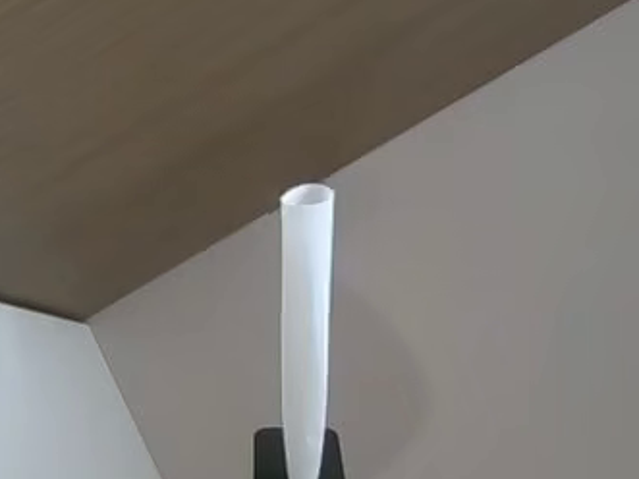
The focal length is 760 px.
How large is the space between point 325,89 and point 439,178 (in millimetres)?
229

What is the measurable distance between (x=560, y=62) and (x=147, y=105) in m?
0.487

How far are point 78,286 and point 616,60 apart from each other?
57.6 centimetres

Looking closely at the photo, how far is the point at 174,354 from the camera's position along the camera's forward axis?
79.6 cm

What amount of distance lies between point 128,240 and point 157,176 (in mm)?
109

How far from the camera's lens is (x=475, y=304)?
0.764 m

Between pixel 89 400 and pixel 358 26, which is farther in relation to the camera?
pixel 89 400

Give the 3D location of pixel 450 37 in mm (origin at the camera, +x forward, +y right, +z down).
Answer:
(642, 107, -166)

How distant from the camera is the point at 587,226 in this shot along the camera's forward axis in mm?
763

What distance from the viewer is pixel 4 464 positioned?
0.494m

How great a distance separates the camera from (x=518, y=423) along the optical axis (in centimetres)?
73.8

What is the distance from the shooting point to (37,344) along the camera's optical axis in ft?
2.168

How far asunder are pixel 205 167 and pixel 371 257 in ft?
0.791

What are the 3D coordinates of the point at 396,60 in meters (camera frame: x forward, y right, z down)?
(0.629, 0.062, -0.144)

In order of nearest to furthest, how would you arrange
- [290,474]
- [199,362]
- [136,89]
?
[290,474], [136,89], [199,362]

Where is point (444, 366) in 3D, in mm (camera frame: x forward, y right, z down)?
(758, 123, 125)

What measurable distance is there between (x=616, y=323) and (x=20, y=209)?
0.551m

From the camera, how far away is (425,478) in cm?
74.0

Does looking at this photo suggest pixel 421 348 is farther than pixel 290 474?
Yes

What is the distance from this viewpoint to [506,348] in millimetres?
752

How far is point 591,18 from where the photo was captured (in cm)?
78.2

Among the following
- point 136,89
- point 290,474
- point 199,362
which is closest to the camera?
point 290,474

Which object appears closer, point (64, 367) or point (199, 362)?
point (64, 367)
